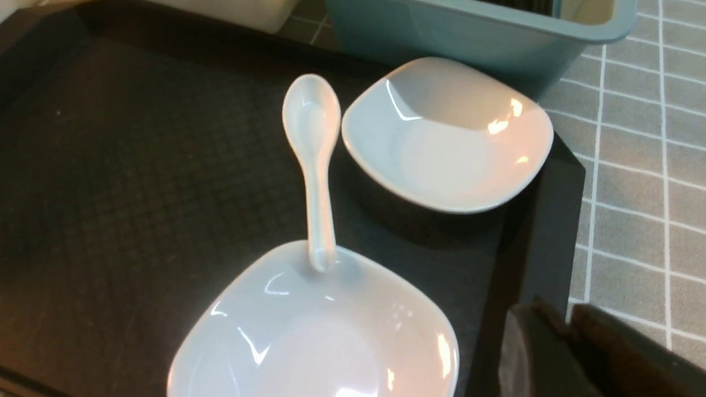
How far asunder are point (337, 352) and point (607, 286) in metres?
0.164

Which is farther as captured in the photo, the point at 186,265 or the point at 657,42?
the point at 657,42

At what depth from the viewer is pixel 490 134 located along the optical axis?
36.1 centimetres

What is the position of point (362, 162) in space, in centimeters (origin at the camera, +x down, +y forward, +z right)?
(-2.2, 32.3, 0.6)

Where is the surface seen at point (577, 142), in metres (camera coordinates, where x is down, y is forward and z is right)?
(-0.040, 0.373, 0.162)

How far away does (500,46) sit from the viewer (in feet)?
1.131

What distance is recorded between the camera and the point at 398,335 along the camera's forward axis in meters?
0.263

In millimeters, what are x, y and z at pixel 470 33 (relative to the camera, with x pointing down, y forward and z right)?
(-109, 343, 78)

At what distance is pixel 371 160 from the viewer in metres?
0.331

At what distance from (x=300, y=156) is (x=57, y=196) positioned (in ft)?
0.514

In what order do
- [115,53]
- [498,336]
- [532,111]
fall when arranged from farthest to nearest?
[115,53]
[532,111]
[498,336]

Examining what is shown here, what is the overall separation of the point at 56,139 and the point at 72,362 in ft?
0.552

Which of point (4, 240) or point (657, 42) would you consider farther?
point (657, 42)

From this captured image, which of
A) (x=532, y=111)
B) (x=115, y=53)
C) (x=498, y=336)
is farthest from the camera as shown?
(x=115, y=53)

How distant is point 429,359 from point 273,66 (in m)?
0.267

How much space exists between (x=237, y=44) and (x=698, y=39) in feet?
1.295

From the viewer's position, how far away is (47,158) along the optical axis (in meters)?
0.356

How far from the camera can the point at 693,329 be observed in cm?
28.7

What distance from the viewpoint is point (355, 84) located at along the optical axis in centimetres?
40.3

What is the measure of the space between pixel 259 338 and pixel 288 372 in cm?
2.3

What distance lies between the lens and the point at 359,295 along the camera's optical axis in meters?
0.275

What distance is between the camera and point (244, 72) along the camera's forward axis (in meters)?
0.411
